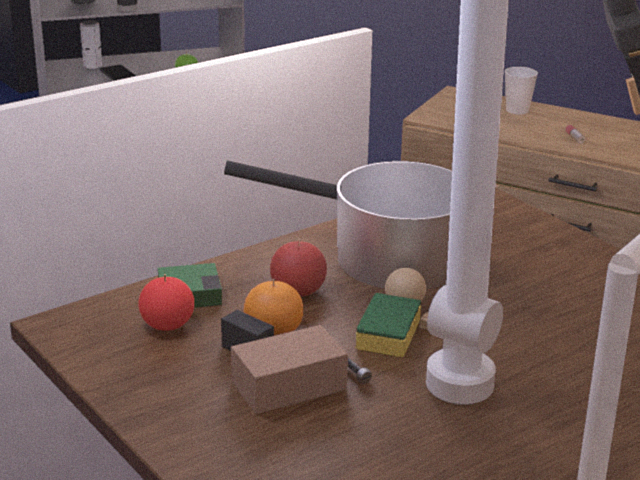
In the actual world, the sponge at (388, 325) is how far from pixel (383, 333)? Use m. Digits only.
0.02
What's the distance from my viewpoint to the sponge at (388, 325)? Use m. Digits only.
1.53
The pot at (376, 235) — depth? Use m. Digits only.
1.65
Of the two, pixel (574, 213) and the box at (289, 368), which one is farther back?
pixel (574, 213)
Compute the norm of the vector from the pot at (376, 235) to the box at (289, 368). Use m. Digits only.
0.32
